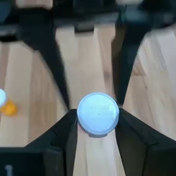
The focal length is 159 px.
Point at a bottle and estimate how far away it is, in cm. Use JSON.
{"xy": [98, 113], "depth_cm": 9.6}
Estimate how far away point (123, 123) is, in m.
0.088
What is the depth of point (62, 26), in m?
0.140
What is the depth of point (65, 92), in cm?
13.9
